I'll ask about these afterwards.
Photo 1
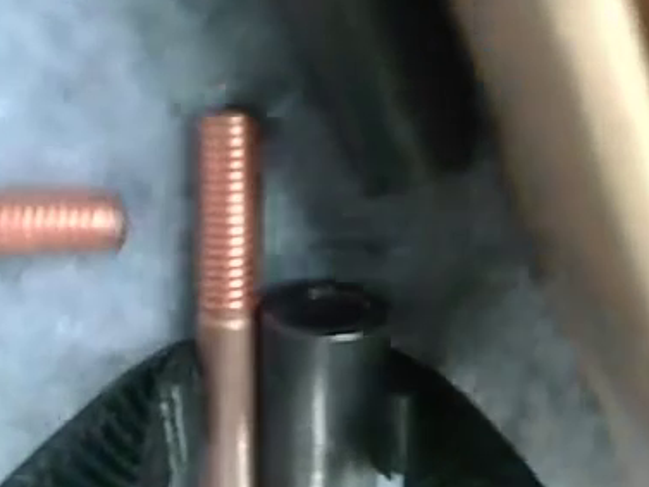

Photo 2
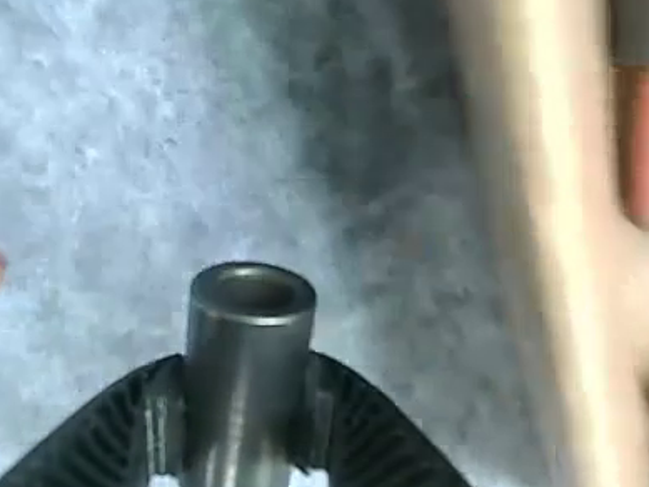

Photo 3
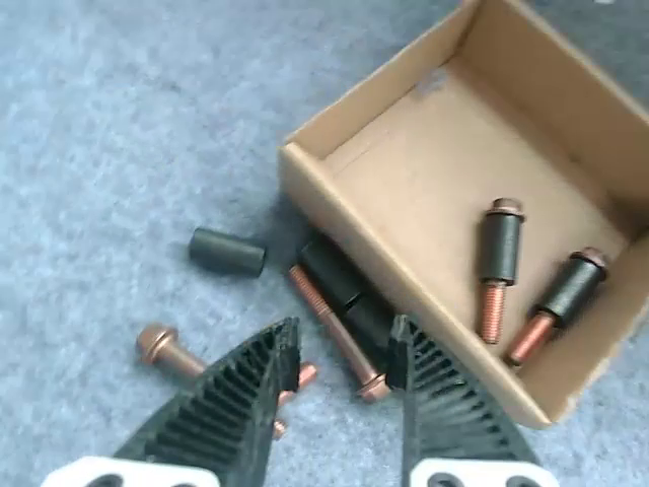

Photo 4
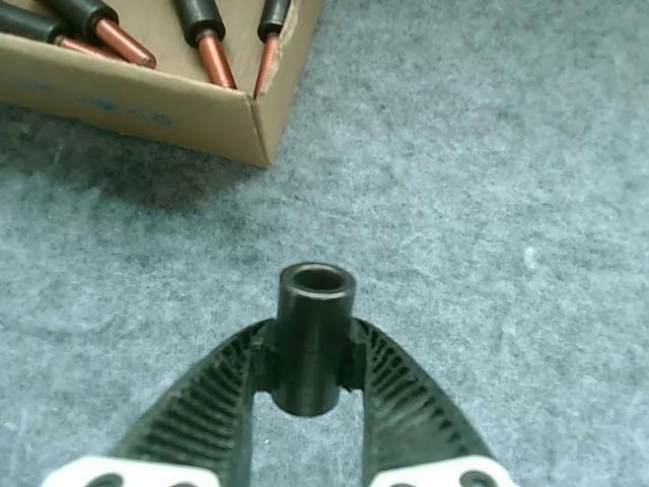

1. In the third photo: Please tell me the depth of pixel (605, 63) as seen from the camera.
29.7 cm.
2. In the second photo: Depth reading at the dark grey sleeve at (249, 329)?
10.0 cm.
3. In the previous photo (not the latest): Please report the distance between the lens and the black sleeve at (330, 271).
21.8 cm.
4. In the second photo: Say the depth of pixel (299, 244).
13.7 cm.
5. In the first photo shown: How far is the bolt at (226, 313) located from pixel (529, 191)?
4.3 cm.
